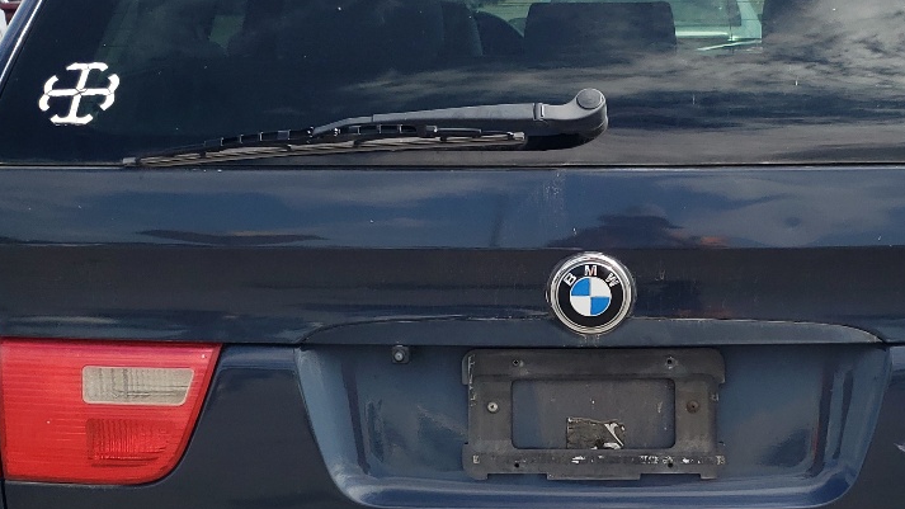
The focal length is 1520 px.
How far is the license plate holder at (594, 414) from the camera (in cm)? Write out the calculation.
Opposite edges: (467, 414), (717, 414)
Actual size ≈ 28.9 cm
Size in the image = 717 − 467 = 250 px
Distance = focal length × actual size / size in the image = 1520 × 28.9 / 250 = 175.7 cm
